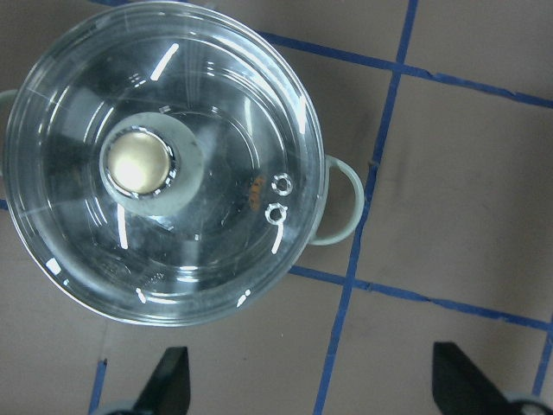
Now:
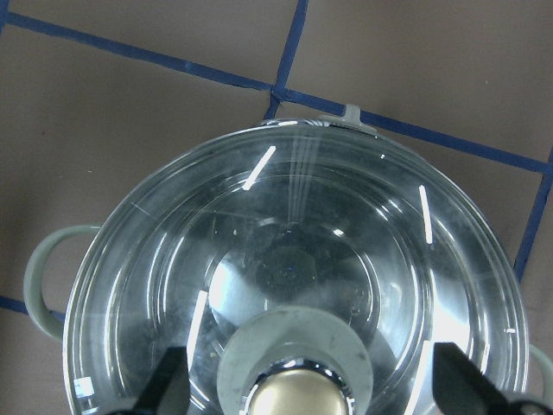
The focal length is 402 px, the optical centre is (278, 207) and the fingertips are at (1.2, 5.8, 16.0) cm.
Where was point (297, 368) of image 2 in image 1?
[142, 132]
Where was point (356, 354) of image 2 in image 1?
[190, 142]
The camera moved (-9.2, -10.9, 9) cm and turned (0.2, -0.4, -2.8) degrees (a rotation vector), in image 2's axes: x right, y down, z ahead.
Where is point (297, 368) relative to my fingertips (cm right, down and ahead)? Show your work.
Match in image 1: (142, 132)
Lens distortion: small
Corrected for the turn = (142, 132) rotated by (-0.2, 0.4, 2.8) degrees = (149, 127)
Shift in y = 127 - 368 = -241 px
Pixels from centre = 127 - 207 = -80 px
Depth = (focal length * move down - pixels from centre * move ahead) / shift = (402 * (-10.9) - (-80) * 9) / (-241) = (-4381.8 - (-720)) / (-241) = -3661.8 / (-241) = 15.2 cm
Right of the camera = (x - centre x) * depth / focal length = (297 - 278) * 15.2 / 402 = 0.7 cm
Down from the camera = (y - centre y) * depth / focal length = (368 - 207) * 15.2 / 402 = 6.1 cm
Offset = (right, down, depth) - fingertips = (0.7, 6.1, 15.2) - (1.2, 5.8, 16.0) = (-0.5, 0.3, -0.8) cm
Between the fingers? yes
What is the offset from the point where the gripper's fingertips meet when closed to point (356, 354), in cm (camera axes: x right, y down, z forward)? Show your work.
Match in image 1: (190, 142)
Lens distortion: small
Corrected for the turn = (190, 142) rotated by (-0.2, 0.4, 2.8) degrees = (196, 139)
Shift in y = 139 - 354 = -215 px
Pixels from centre = 139 - 207 = -68 px
Depth = (focal length * move down - pixels from centre * move ahead) / shift = (402 * (-10.9) - (-68) * 9) / (-215) = (-4381.8 - (-612)) / (-215) = -3769.8 / (-215) = 17.5 cm
Right of the camera = (x - centre x) * depth / focal length = (356 - 278) * 17.5 / 402 = 3.4 cm
Down from the camera = (y - centre y) * depth / focal length = (354 - 207) * 17.5 / 402 = 6.4 cm
Offset = (right, down, depth) - fingertips = (3.4, 6.4, 17.5) - (1.2, 5.8, 16.0) = (2.2, 0.6, 1.5) cm
Between the fingers? maybe
